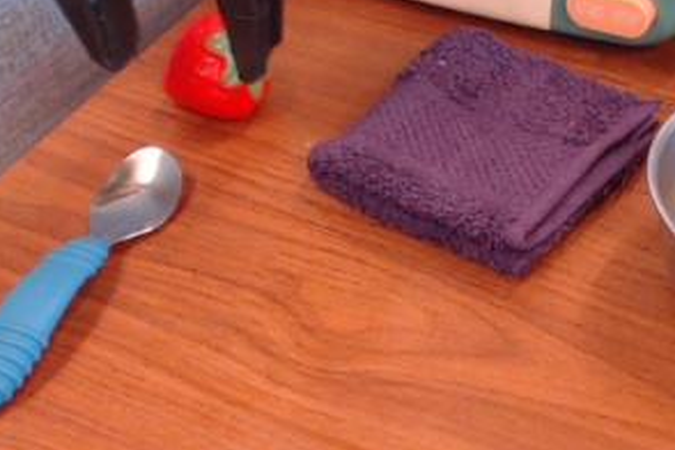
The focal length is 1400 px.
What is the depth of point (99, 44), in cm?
51.4
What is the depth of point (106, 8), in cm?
51.2
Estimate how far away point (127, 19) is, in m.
0.529
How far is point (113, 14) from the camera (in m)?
0.518
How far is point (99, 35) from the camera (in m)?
0.510
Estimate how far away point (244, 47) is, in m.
0.501
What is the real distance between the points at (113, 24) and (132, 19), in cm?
1.5
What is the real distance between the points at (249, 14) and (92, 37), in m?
0.066
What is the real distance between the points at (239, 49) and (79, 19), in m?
0.060
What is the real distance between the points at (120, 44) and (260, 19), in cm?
7.1
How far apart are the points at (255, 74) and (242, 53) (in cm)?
1.0
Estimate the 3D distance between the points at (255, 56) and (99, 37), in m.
0.060
